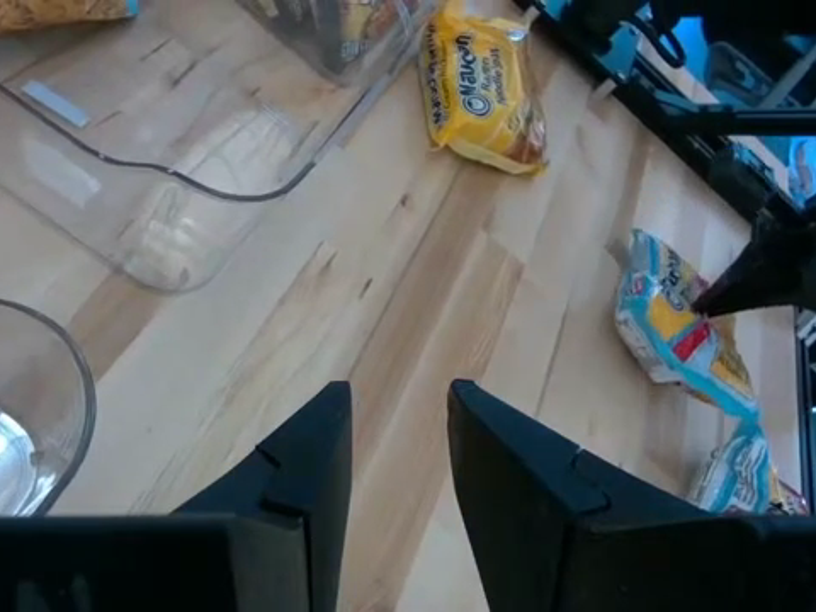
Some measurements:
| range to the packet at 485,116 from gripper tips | 0.336 m. |
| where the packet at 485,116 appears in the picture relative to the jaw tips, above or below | Above. |
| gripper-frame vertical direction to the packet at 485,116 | Up. |
